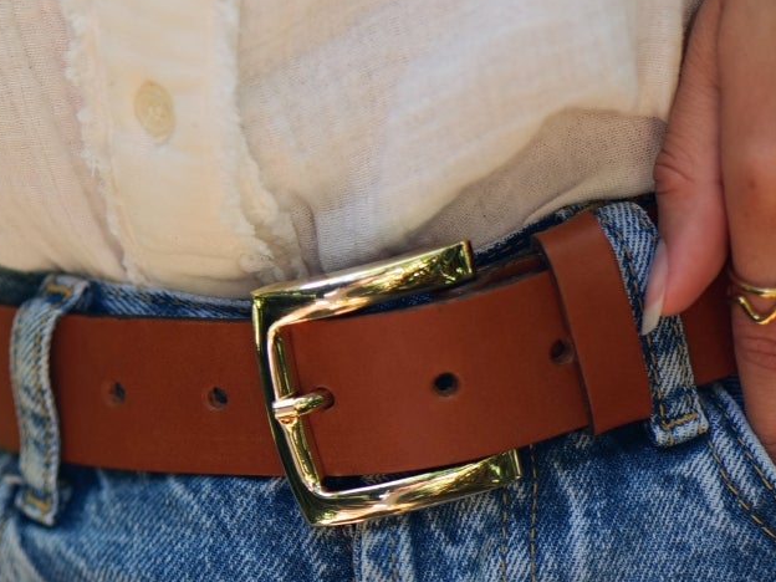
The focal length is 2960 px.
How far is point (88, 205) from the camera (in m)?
0.663
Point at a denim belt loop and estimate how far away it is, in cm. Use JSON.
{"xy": [664, 340], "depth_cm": 63.8}
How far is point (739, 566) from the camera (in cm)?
63.0
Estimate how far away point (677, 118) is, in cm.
64.2
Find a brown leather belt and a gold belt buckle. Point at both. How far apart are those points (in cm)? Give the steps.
Brown leather belt: at (331, 372), depth ≈ 63.2 cm
Gold belt buckle: at (320, 399), depth ≈ 63.3 cm
Offset in the image plane ≈ 0.6 cm
Depth offset = 63.3 - 63.2 = 0.1 cm
Distance = √(offset in the image plane² + depth offset²) = √(0.6² + 0.1²) = 0.6 cm
